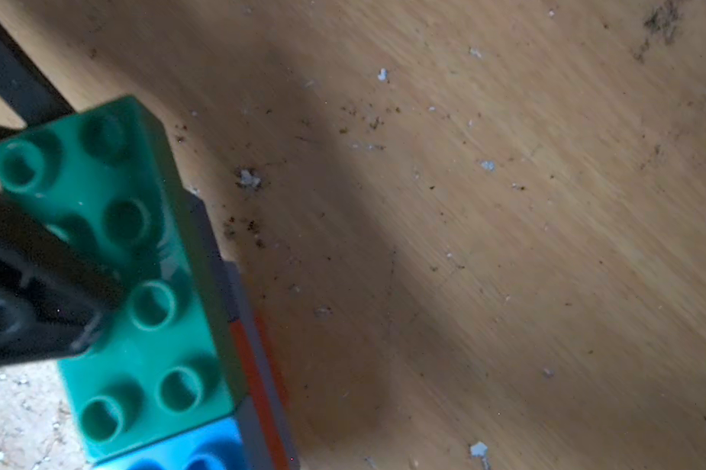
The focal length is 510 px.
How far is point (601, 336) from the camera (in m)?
0.174
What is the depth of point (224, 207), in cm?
17.8
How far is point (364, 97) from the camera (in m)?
0.177
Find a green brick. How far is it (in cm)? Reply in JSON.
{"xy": [85, 170], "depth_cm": 10.1}
